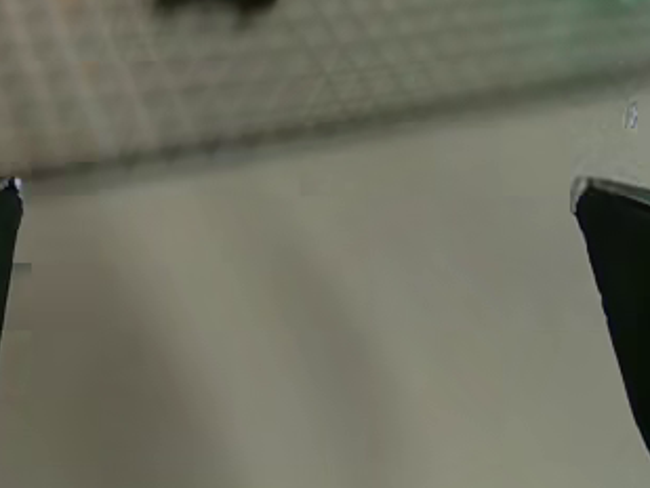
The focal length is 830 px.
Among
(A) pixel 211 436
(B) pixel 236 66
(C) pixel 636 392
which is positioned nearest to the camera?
(C) pixel 636 392

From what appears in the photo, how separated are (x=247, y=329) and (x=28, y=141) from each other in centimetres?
7.8

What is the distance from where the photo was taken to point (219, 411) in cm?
18.9

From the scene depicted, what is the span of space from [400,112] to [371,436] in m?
0.110

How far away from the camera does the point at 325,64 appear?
268 millimetres

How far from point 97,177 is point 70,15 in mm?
61

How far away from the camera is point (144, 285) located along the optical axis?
200 millimetres

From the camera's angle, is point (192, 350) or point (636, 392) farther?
point (192, 350)

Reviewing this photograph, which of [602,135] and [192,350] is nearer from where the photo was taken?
[192,350]

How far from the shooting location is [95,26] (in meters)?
0.244

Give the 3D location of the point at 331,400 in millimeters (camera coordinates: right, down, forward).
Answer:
(1, 36, 200)

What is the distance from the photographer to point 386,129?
0.847 ft

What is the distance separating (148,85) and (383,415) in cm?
11.5

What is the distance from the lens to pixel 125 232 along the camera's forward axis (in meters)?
0.208

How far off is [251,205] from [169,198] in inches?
0.88

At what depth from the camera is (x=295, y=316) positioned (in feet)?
0.688

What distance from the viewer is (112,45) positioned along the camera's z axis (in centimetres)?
24.4

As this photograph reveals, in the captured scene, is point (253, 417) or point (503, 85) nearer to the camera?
point (253, 417)

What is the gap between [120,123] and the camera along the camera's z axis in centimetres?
22.9

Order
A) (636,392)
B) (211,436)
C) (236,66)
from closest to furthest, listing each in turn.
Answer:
1. (636,392)
2. (211,436)
3. (236,66)

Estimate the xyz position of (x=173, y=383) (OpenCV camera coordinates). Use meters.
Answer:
(-0.034, 0.031, 0.189)

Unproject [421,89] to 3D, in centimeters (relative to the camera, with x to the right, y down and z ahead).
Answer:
(3.1, -5.1, 27.6)

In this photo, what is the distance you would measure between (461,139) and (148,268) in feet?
0.373
